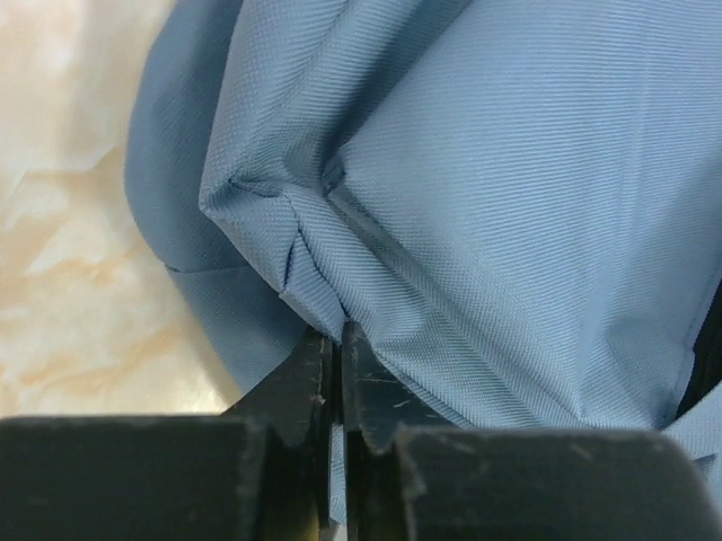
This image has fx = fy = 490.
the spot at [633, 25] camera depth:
164 mm
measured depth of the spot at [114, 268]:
149 mm
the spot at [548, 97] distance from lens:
151 mm
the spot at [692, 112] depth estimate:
190 mm
